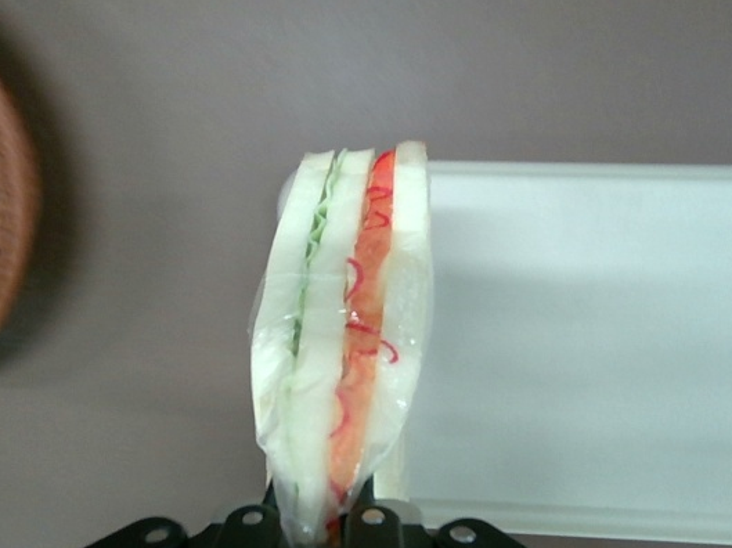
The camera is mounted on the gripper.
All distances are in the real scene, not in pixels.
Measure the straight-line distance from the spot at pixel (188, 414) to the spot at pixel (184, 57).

249 mm

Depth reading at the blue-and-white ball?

no blue-and-white ball in this image

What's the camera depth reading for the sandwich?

144 mm

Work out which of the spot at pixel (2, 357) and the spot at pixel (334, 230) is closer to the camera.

the spot at pixel (334, 230)

